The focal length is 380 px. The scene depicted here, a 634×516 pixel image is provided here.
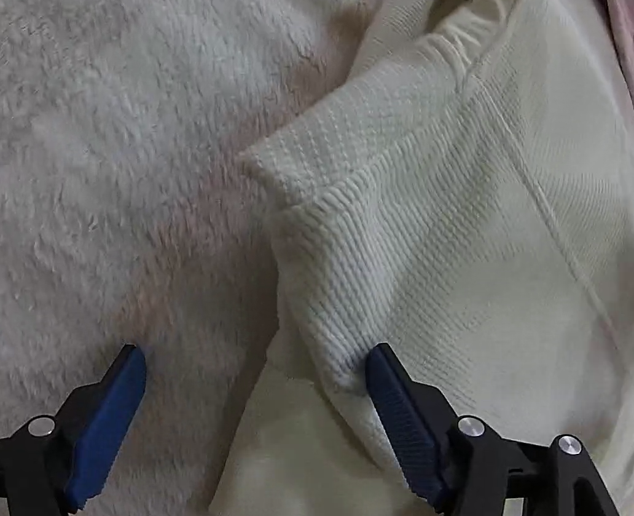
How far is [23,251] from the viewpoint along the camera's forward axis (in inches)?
3.56

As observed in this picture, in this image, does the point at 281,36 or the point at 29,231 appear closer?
the point at 29,231

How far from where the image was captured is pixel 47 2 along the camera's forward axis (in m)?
0.088

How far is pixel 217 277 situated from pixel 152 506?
0.090m

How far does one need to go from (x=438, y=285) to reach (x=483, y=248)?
0.90 inches

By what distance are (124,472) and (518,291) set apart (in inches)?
6.91

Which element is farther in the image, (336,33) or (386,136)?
(336,33)

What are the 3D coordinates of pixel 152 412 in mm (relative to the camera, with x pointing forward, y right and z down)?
(108, -53, 52)

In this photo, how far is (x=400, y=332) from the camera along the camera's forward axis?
0.124 m

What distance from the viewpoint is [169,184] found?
0.112 meters

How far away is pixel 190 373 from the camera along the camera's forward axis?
114 mm

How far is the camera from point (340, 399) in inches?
4.38

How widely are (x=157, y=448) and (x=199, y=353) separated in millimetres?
38

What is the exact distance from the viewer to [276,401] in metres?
0.117

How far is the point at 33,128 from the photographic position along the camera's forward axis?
91mm

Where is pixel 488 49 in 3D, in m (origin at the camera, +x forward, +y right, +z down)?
(0.108, 0.063, -0.071)

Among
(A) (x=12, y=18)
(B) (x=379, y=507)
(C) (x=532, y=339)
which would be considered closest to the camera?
(A) (x=12, y=18)

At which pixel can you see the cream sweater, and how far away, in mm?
(452, 240), 126 mm

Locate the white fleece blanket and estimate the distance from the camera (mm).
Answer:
[10,136], 87 mm
